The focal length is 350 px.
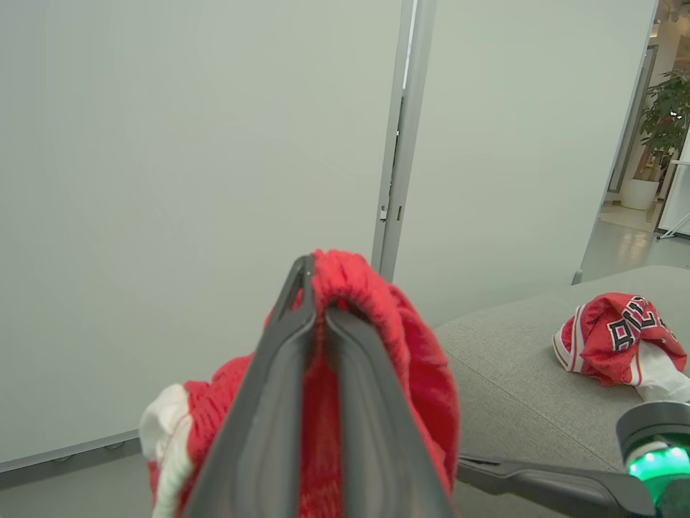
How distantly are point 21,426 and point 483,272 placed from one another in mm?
1116

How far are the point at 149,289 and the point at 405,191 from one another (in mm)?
566

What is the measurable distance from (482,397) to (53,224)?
0.66 metres

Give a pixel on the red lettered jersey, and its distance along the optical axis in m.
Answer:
[614,339], 0.462 m

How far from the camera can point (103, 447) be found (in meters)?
0.66

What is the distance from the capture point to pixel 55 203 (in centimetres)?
45.4

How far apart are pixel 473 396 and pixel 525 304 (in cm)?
29.3

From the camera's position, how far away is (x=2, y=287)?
447 millimetres

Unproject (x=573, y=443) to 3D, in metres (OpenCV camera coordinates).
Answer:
(0.266, 0.216, 0.434)

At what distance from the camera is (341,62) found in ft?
2.06

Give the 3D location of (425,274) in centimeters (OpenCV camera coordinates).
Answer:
(21.1, 3.9, 94.8)

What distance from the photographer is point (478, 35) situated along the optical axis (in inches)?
30.69

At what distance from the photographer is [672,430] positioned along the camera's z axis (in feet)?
0.53

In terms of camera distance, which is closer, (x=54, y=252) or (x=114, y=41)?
(x=114, y=41)

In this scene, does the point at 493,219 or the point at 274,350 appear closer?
the point at 274,350

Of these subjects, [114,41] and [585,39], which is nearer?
[114,41]

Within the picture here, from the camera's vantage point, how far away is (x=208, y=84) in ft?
1.69

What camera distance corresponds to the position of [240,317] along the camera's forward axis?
68.0 centimetres
